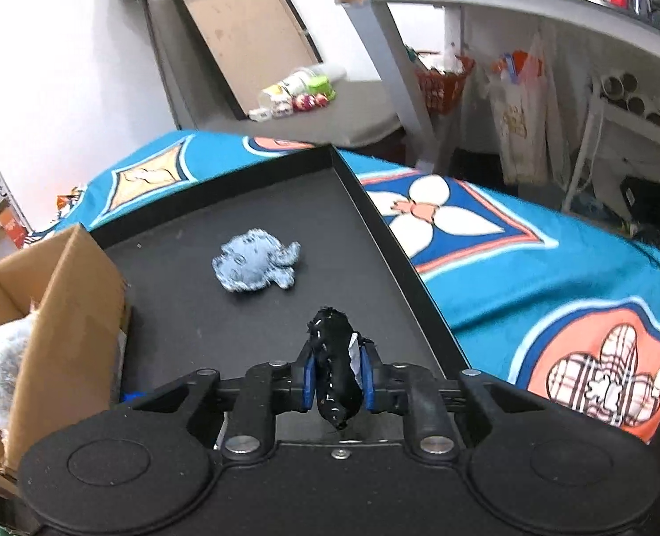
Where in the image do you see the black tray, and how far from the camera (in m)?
[260, 208], 0.335 m

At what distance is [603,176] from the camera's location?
52.9 centimetres

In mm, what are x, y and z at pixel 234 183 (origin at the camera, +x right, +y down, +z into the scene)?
(-106, -93, 349)

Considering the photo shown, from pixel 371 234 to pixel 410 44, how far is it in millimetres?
675

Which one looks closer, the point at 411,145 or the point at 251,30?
the point at 411,145

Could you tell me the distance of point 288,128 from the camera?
598 millimetres

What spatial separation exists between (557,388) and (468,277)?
11.1cm

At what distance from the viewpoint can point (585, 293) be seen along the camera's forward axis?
20.9 cm

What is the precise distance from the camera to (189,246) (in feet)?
1.039

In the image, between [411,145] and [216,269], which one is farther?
[411,145]

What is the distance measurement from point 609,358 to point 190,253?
375 mm

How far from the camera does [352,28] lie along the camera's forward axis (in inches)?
28.57

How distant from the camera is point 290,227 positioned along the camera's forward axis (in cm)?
30.8

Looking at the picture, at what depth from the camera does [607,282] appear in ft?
0.678

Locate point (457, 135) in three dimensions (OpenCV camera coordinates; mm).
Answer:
(319, -336, 747)

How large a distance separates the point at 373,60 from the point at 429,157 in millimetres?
305

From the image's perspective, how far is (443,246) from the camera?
271 millimetres

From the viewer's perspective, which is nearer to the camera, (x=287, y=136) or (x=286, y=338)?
(x=286, y=338)

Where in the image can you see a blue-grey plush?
(254, 268)
